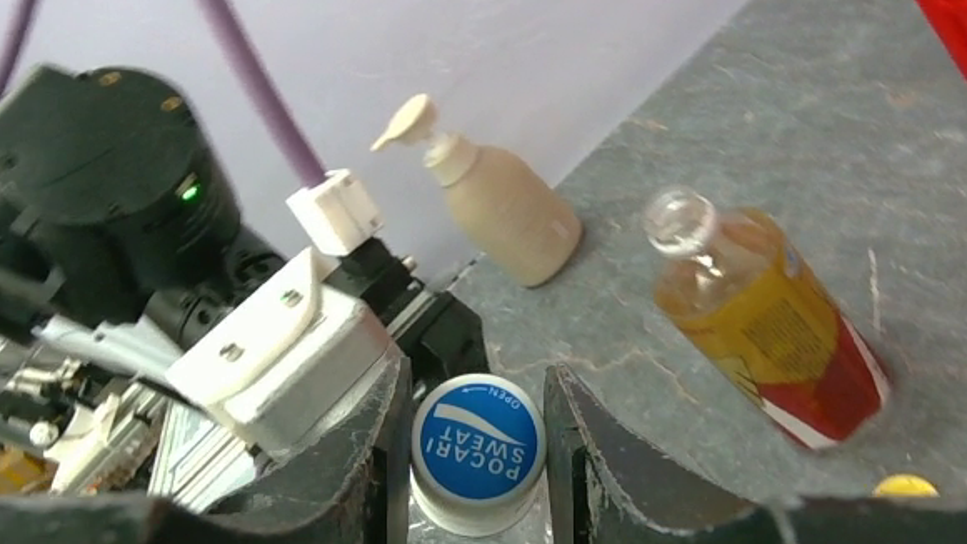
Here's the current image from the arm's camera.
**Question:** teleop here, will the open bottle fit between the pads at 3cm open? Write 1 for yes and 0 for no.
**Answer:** 0

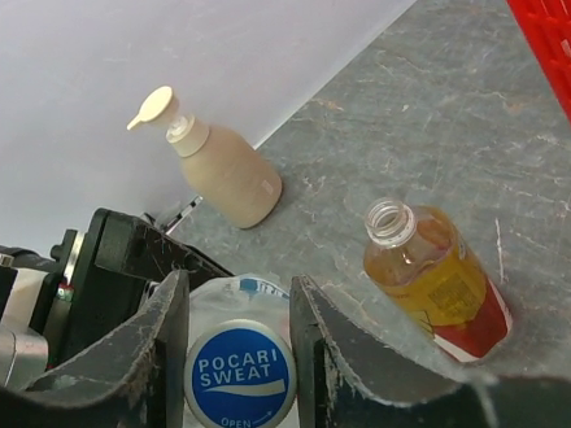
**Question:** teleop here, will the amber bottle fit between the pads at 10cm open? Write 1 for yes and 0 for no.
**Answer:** 1

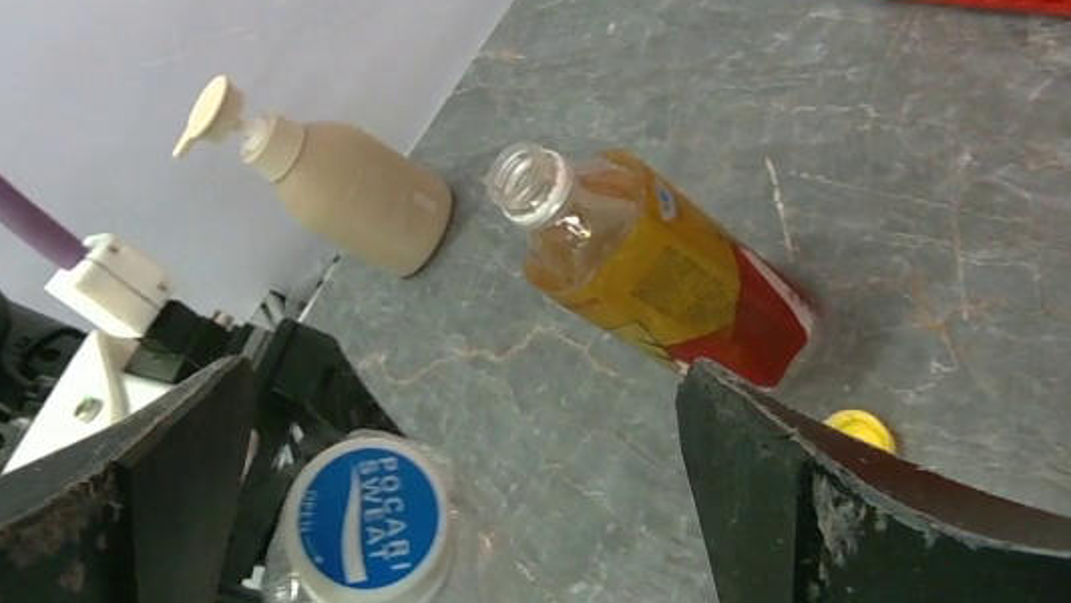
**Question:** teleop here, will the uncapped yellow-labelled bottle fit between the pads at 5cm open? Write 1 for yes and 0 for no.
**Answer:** 0

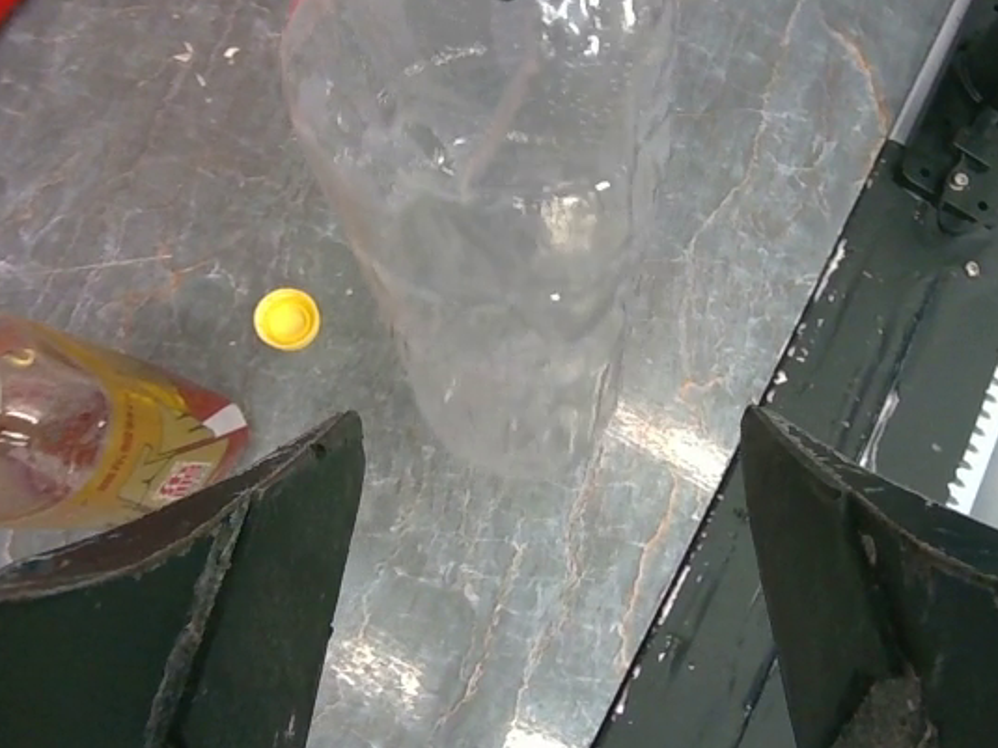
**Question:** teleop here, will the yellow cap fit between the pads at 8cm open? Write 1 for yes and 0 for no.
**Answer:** 1

